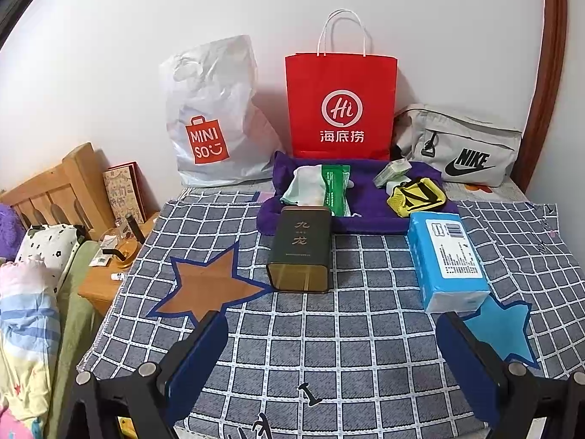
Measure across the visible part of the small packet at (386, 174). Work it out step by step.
True size ≈ 8.6 cm
Opposite edges: (373, 182), (409, 162)
Size in pixels = √((409 - 373)² + (182 - 162)²) = 41 px
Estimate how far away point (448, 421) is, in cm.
22.6
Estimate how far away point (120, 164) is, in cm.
66.0
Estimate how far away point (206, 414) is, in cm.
22.5
